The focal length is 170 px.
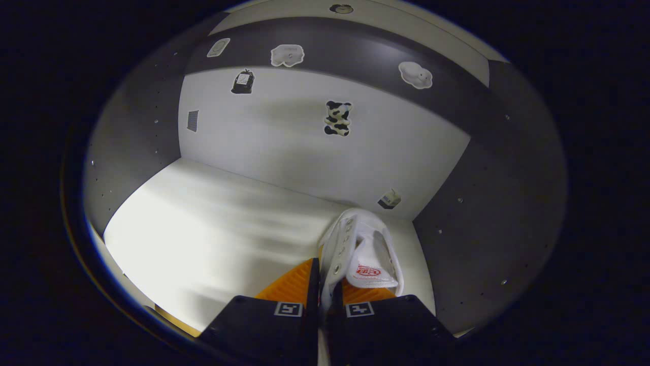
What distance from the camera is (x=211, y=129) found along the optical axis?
203 mm

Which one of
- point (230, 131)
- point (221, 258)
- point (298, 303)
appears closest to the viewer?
point (298, 303)

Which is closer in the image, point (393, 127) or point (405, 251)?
point (393, 127)

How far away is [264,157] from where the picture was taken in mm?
231

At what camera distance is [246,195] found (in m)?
0.221

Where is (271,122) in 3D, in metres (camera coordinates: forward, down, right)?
(0.197, -0.100, -0.075)

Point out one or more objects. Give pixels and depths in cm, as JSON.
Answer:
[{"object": "shelf", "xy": [213, 223], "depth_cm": 16.2}]

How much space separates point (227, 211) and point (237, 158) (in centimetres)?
10.1

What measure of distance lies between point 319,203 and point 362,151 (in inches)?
4.45

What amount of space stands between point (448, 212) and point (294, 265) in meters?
0.227

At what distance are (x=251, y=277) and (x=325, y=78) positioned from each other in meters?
0.266

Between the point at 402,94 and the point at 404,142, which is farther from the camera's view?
the point at 404,142

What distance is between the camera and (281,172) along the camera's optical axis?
24.4 centimetres

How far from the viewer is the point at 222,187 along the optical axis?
0.715ft

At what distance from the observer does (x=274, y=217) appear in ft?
0.674

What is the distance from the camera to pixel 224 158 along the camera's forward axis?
236mm

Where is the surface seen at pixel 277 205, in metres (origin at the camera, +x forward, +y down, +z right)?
(0.226, 0.031, -0.070)

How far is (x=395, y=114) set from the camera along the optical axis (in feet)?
0.581
